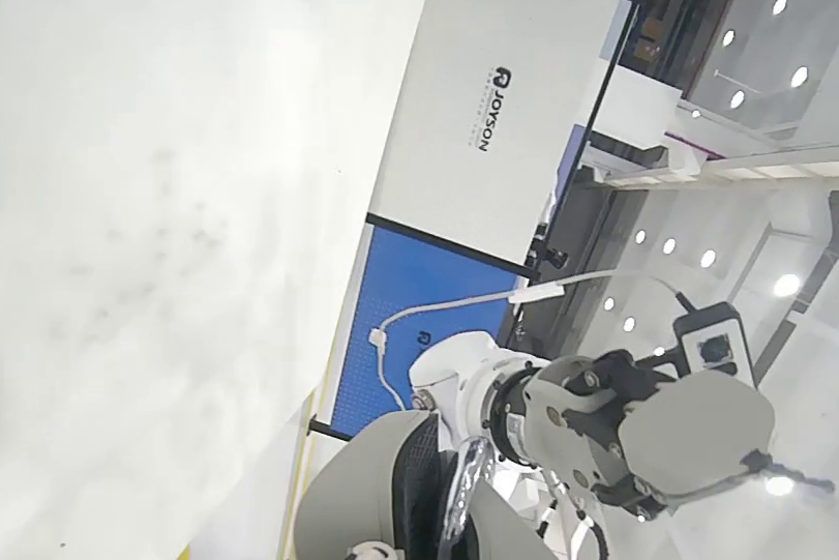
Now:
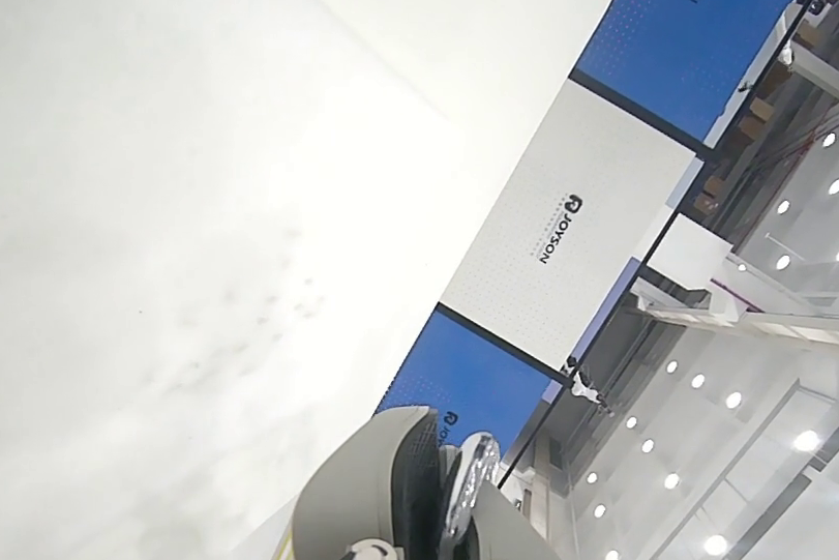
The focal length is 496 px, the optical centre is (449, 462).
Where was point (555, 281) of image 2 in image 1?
[499, 168]
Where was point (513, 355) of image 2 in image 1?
[471, 257]
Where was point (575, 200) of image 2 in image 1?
[503, 73]
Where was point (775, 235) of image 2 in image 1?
[724, 71]
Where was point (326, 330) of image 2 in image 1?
[242, 258]
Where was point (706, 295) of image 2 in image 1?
[663, 151]
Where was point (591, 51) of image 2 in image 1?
out of view
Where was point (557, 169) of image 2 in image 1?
[476, 42]
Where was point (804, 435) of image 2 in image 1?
[783, 279]
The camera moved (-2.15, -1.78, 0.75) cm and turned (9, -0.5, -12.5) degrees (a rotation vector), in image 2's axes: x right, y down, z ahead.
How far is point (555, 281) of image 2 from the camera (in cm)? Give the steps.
Match in image 1: (499, 168)
Lens distortion: small
Without the rotation = (499, 168) rotated by (-9, 0.5, 12.5) degrees = (550, 281)
Parallax in x = 550 - 555 = -5 px, too small to triangulate
Depth by eye ≈ 312.5 cm
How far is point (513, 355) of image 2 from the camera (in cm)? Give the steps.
Match in image 1: (471, 257)
Lens distortion: small
Without the rotation = (471, 257) rotated by (-9, 0.5, 12.5) degrees = (508, 352)
Parallax in x = 508 - 513 = -5 px, too small to triangulate
Depth by eye ≈ 334.9 cm
